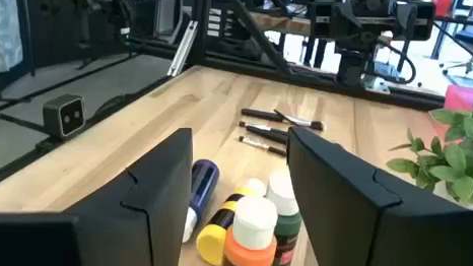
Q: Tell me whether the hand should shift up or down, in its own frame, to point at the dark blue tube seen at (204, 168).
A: In the gripper's own frame, pointing straight at the dark blue tube seen at (204, 168) requires the gripper to move down.
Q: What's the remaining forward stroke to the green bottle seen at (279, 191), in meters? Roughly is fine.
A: Estimated 0.10 m.
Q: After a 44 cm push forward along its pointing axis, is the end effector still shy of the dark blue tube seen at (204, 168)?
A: No
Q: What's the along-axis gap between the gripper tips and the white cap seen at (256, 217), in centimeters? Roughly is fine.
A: The white cap seen at (256, 217) is 7 cm ahead.
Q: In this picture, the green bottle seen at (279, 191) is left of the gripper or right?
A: From what I can see, right.
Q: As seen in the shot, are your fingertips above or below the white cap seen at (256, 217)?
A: In the shot, the fingertips are above the white cap seen at (256, 217).
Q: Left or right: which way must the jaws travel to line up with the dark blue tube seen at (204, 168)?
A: Should be left.
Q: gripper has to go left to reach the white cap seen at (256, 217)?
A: No
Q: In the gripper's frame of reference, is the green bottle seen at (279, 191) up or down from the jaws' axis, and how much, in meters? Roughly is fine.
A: The TCP, moving up or down in the tool frame to center on the green bottle seen at (279, 191), needs to go 0.09 m down.
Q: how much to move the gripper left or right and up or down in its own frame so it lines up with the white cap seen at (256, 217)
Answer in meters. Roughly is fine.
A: To line the gripper up with the white cap seen at (256, 217) in its own frame, it should move 0.02 m right and 0.09 m down.
